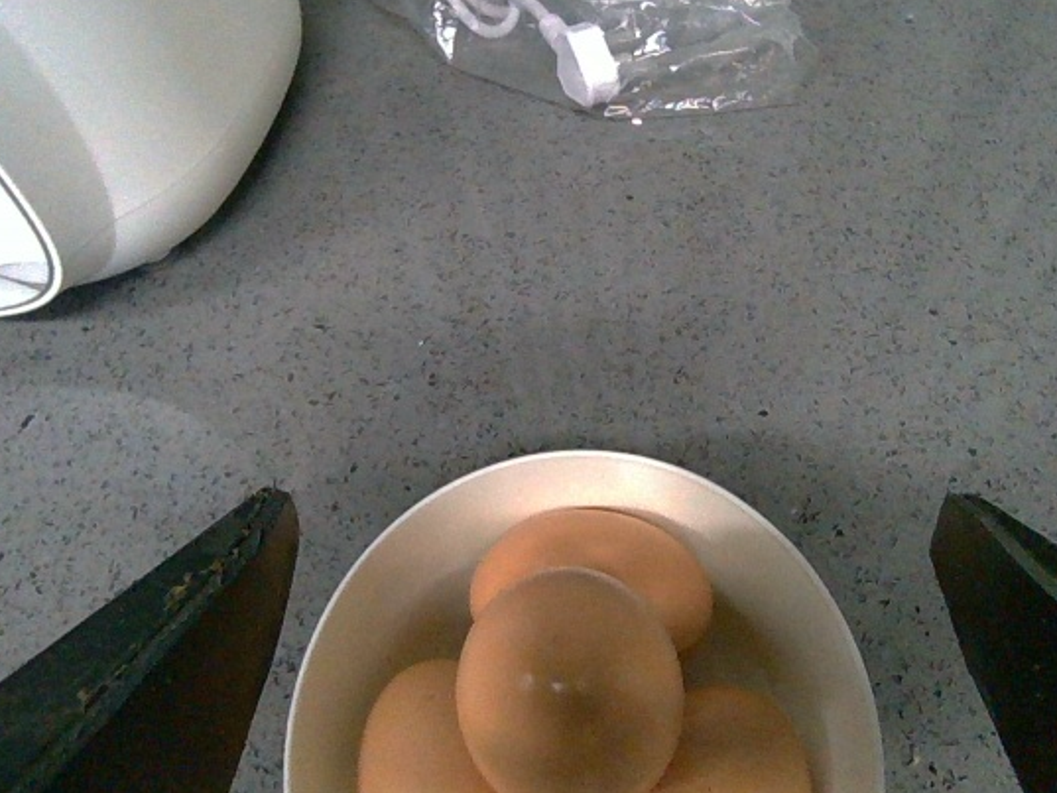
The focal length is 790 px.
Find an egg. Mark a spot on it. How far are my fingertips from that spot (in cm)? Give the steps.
Where the fingertips would meet: at (601, 515), depth ≈ 10.0 cm
Egg: at (571, 677), depth ≈ 13.1 cm
Ahead = object depth - fingertip depth = 13.1 - 10.0 = 3.1 cm
Right of the fingertips ≈ -0.3 cm
Down from the fingertips ≈ 3.4 cm
Total distance = √(ahead² + right² + down²) = √(3.1² + (-0.3)² + 3.4²) = 4.6 cm
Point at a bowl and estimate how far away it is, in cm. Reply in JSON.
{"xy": [778, 638], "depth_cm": 17.3}
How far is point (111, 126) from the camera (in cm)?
24.4
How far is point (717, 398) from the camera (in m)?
0.25
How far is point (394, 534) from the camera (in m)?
0.18
